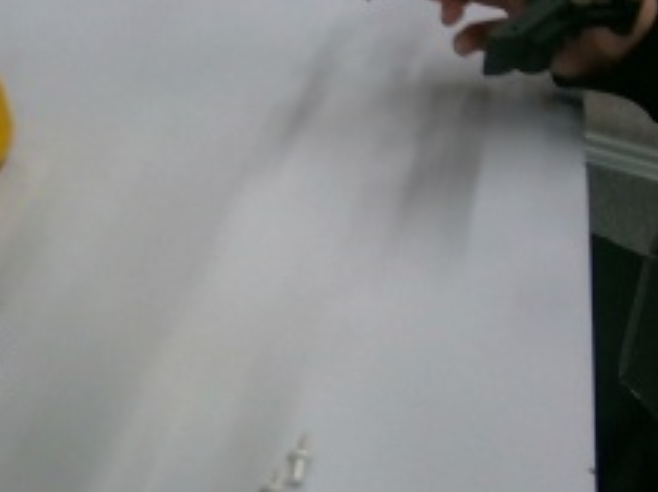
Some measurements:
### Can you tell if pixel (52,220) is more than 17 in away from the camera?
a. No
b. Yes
a

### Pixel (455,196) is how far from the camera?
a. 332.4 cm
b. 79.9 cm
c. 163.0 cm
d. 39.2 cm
d

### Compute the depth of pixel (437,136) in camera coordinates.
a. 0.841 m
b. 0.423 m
b

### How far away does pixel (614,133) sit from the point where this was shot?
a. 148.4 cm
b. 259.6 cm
a

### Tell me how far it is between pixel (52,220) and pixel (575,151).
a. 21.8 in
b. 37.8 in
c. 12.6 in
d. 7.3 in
c

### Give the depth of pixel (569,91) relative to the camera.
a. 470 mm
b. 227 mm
a

